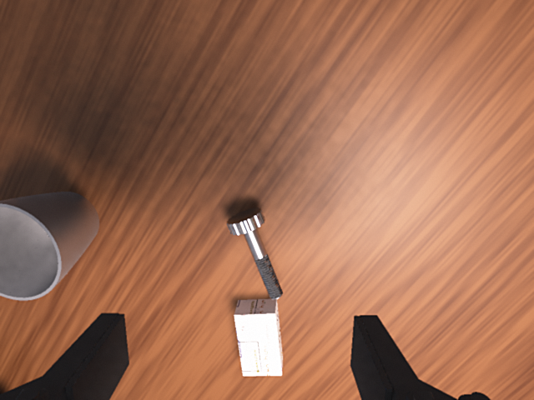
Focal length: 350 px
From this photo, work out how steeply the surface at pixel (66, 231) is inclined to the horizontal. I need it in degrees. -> around 82 deg
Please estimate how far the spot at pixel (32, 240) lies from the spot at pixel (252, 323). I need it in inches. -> around 6.2 inches
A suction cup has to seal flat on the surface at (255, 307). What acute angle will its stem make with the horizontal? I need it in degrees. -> around 0 deg
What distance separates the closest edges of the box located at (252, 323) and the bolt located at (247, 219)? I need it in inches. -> around 0.3 inches
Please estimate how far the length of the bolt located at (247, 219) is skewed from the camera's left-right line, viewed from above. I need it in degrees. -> around 69 deg
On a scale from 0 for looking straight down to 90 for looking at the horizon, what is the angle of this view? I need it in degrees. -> around 18 deg
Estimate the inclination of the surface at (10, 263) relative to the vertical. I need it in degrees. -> around 9 deg
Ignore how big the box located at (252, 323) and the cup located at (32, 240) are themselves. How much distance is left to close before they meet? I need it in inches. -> around 4.2 inches
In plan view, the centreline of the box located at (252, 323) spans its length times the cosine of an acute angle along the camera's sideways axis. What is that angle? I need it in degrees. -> around 84 deg
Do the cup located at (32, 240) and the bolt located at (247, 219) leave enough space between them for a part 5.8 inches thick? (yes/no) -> no
